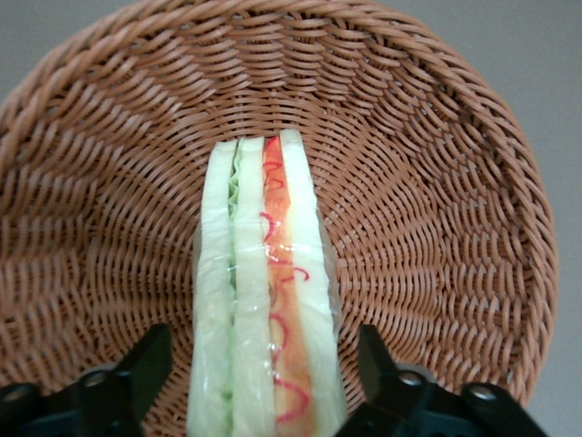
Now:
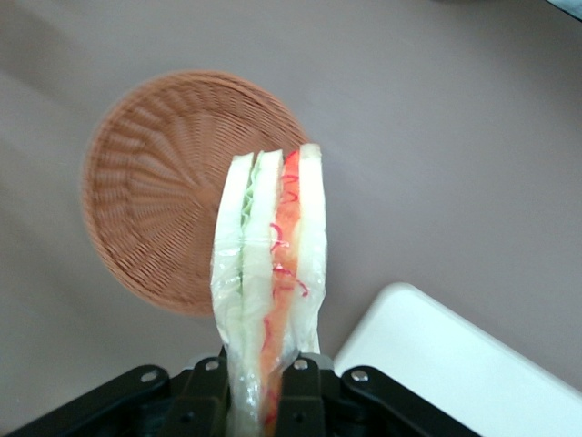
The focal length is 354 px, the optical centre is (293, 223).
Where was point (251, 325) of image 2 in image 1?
moved
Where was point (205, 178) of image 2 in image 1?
hidden
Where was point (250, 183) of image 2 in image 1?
moved
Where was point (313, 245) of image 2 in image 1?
moved
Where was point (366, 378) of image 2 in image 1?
on the gripper
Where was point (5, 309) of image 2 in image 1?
out of view
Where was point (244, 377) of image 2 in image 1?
moved
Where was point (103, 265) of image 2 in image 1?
out of view
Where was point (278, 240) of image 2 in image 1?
moved
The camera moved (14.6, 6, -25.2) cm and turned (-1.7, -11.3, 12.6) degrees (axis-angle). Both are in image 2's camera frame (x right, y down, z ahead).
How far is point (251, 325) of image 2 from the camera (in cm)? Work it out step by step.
Match in image 1: it moved, so can't triangulate
Depth ≈ 12.4 cm
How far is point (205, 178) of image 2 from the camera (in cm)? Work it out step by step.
Match in image 1: hidden, so can't triangulate
Depth ≈ 45.8 cm
